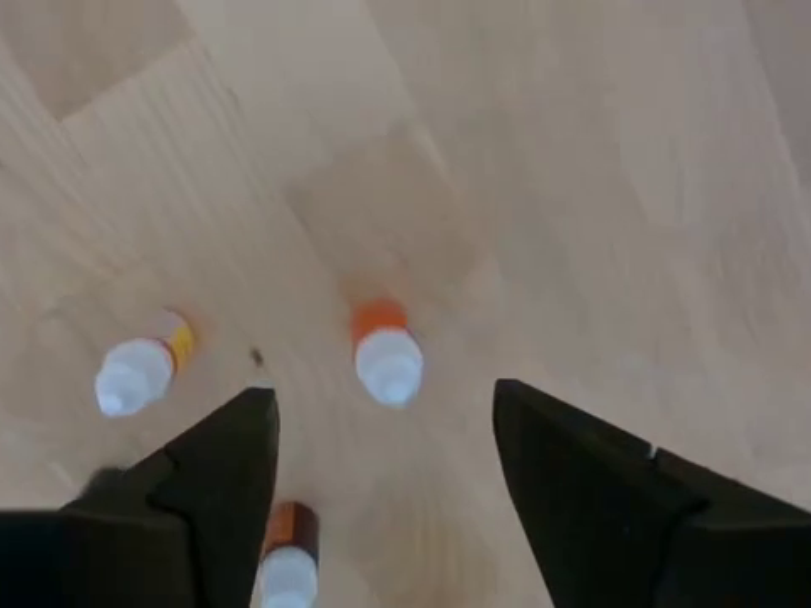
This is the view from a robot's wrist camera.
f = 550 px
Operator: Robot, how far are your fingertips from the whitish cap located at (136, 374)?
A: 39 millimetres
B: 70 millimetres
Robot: B: 70 millimetres
